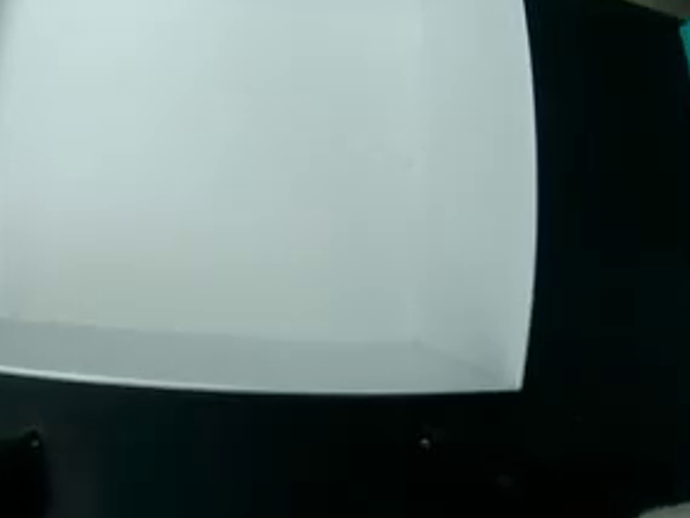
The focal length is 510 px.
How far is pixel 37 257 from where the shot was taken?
11.90 inches

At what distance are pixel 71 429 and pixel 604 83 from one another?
530mm

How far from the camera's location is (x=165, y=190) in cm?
32.4

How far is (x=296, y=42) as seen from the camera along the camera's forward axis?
1.130ft

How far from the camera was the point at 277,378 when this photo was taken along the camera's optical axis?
228mm

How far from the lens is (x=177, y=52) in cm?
32.4

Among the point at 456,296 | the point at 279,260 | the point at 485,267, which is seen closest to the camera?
the point at 485,267

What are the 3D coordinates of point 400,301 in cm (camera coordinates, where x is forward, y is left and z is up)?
(36.4, -4.0, -3.0)

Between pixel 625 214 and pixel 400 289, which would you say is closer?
pixel 400 289

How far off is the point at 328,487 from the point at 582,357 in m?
0.24

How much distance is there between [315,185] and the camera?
348 mm

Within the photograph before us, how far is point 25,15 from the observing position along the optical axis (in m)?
0.29

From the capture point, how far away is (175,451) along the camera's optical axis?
0.33 meters

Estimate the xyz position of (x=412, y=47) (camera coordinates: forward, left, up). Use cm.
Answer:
(36.6, -5.7, 15.9)

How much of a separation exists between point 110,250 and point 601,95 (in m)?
0.43

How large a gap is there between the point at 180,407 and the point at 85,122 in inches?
8.26

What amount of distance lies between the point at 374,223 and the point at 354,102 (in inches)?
3.42

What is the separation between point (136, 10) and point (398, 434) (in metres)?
0.36

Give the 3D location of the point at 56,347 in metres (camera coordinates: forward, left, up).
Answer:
(0.234, 0.148, -0.047)

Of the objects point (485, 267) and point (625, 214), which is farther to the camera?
point (625, 214)

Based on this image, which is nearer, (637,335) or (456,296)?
(456,296)

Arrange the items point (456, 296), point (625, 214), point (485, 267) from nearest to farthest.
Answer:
1. point (485, 267)
2. point (456, 296)
3. point (625, 214)

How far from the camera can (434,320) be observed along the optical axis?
0.34 metres
